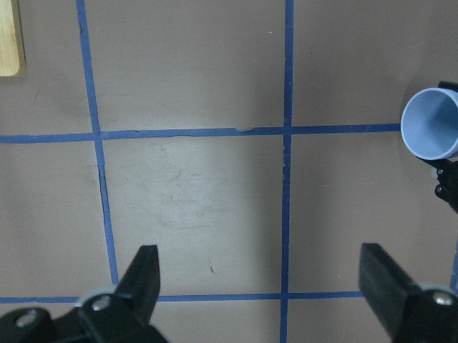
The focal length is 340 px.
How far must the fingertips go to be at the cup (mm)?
331mm
